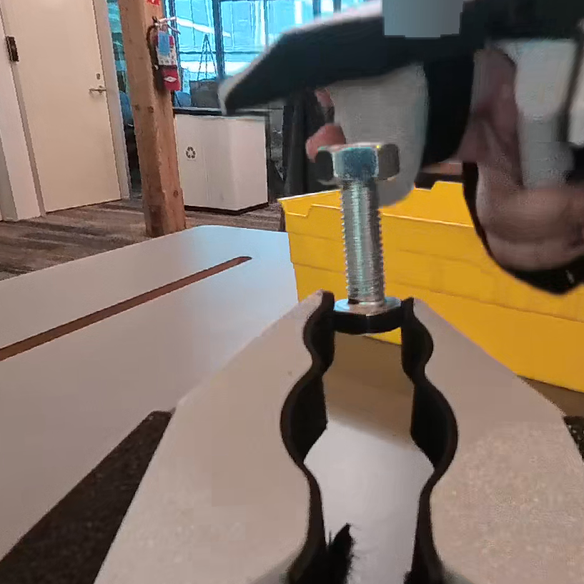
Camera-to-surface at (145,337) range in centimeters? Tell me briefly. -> Around 47.8 centimeters.
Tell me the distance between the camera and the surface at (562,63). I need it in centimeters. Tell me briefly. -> That's 18.5 centimeters.
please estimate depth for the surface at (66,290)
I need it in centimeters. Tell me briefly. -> 60.2 centimeters, roughly.
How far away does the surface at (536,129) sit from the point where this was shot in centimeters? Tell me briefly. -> About 19.0 centimeters from the camera.
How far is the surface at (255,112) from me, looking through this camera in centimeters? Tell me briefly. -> It's roughly 479.7 centimeters from the lens.
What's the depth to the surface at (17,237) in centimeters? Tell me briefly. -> It's 398.4 centimeters away.
